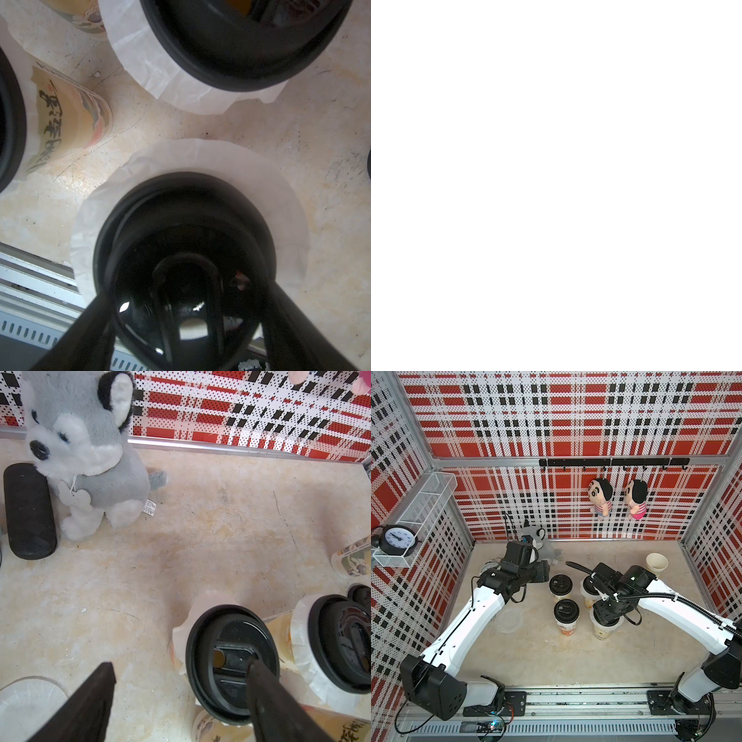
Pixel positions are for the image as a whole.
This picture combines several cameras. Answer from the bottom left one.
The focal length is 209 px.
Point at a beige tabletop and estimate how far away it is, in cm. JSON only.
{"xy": [201, 531], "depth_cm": 42.5}
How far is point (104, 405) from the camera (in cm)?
21.0
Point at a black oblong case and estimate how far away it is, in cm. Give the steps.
Pixel: (28, 512)
Endpoints: (24, 462), (35, 559)
Apparent span = √((35 - 24)² + (559 - 462)²) = 98 px
True span ≈ 15.9 cm
Distance from the camera = focal length × true span / apparent span = 209 × 15.9 / 98 = 33.9 cm
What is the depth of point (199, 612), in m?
0.198
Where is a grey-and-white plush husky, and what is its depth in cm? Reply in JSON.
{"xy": [85, 450], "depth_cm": 22.9}
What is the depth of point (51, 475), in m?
0.240
